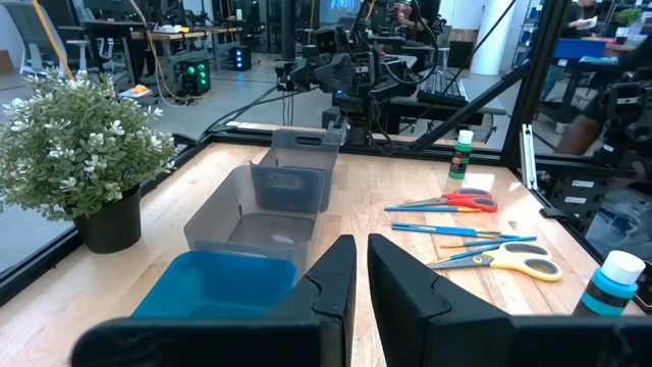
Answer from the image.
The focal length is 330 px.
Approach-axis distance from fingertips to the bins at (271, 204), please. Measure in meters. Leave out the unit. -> 0.402
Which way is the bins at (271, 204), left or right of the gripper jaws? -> left
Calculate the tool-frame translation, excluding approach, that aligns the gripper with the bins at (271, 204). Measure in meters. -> left 0.105 and down 0.156
